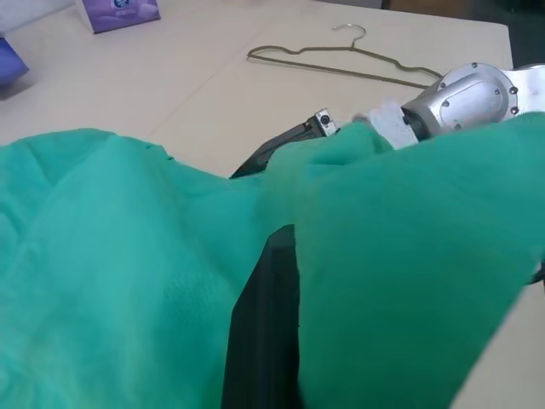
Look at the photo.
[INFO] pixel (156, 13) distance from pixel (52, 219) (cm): 51.6
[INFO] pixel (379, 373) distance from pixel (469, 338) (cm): 2.2
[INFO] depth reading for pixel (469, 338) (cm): 7.4
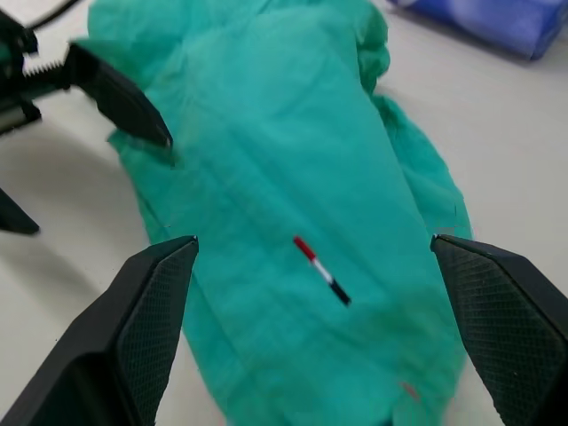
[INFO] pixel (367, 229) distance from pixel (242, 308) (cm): 6.6
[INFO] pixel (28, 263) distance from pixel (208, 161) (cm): 10.9
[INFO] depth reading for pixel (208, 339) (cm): 15.8
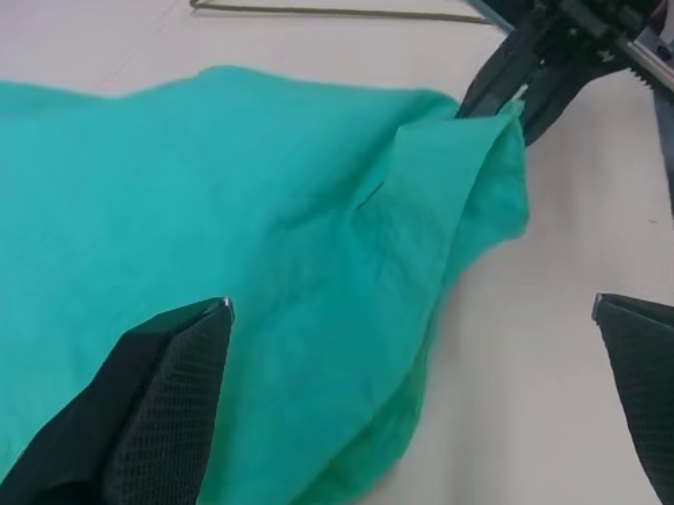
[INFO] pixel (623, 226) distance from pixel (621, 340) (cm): 19.4
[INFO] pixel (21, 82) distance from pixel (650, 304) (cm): 46.0
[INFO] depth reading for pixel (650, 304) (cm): 8.9
